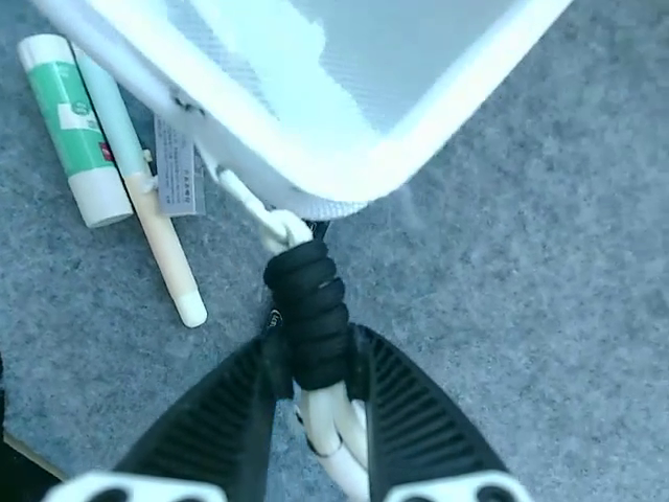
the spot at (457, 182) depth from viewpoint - 0.214 metres.
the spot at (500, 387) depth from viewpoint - 0.222 metres.
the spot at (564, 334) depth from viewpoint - 0.221 metres.
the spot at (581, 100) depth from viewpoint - 0.213 metres.
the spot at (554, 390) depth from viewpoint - 0.223 metres.
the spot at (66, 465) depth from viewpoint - 0.222 metres.
